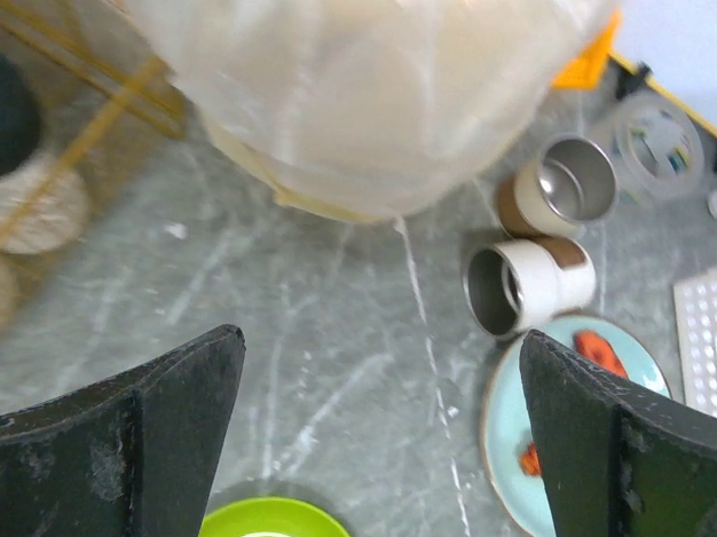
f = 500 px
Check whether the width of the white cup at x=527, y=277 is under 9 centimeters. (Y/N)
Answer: Y.
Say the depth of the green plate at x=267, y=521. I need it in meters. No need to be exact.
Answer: 0.34 meters.
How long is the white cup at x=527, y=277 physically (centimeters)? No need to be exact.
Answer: 11 centimeters.
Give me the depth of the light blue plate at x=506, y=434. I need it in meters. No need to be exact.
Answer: 0.41 meters.
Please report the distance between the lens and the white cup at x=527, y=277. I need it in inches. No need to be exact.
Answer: 15 inches.
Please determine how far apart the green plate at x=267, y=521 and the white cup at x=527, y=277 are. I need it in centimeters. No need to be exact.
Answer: 25 centimeters.
